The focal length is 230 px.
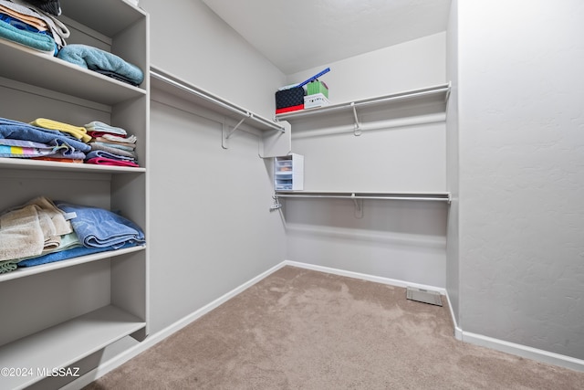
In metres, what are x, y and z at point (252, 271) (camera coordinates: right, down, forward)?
(-0.43, 0.83, 2.48)

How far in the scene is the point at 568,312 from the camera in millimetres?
1387

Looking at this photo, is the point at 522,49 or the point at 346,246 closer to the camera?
the point at 522,49

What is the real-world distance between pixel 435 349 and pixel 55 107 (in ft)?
8.52

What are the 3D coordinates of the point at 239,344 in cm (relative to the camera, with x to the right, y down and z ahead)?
(-36, 103, 156)

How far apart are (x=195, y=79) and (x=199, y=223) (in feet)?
3.79

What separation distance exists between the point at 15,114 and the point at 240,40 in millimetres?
1863

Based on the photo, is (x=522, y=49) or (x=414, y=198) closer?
(x=522, y=49)

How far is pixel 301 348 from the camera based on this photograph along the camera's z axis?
154 cm

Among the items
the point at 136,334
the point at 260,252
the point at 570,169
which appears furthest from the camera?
the point at 260,252

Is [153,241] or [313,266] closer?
[153,241]

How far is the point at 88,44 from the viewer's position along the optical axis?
1.19m

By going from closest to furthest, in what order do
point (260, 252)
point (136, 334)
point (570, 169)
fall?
point (136, 334) < point (570, 169) < point (260, 252)

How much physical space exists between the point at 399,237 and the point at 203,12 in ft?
9.13

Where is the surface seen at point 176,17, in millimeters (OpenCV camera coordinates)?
(-837, -1284, 1652)

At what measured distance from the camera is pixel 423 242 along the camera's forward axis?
236cm

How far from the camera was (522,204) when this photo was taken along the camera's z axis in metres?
1.46

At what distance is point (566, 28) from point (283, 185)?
244 cm

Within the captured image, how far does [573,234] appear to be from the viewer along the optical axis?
1.36 m

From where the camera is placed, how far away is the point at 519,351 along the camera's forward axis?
1.48 m

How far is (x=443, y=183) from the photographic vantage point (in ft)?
7.35

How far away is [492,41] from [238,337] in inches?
105

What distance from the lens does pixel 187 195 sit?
1.78m
